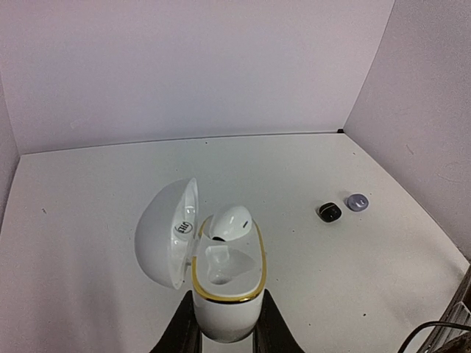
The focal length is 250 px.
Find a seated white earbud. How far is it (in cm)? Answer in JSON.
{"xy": [231, 222], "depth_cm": 8.6}
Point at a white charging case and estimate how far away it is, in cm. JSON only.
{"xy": [228, 268], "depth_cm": 7.2}
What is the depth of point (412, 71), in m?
0.663
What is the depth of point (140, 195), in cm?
47.3
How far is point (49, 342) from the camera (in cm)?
22.0
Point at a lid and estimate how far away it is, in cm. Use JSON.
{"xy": [165, 231], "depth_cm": 7.9}
